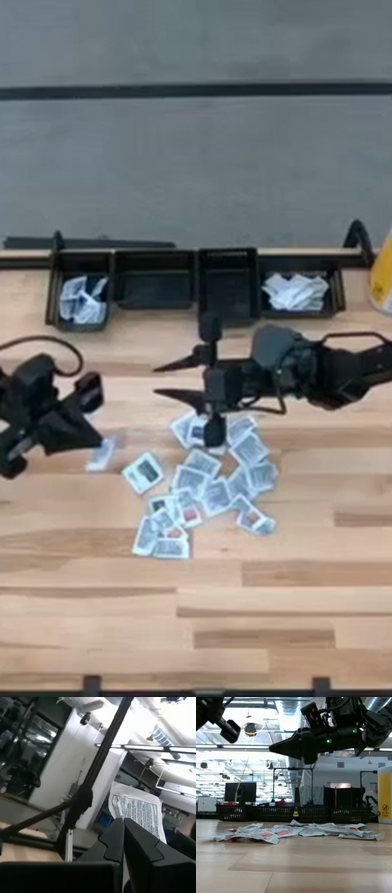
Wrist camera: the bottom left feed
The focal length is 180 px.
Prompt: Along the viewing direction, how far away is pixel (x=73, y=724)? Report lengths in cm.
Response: 467.7 centimetres

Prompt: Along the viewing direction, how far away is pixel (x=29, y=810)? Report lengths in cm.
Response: 429.4 centimetres

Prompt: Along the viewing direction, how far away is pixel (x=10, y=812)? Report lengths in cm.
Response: 354.1 centimetres

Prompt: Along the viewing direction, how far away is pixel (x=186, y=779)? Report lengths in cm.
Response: 451.0 centimetres

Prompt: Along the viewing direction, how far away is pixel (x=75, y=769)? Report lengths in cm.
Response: 487.0 centimetres

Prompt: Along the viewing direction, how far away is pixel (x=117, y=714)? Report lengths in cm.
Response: 69.0 centimetres

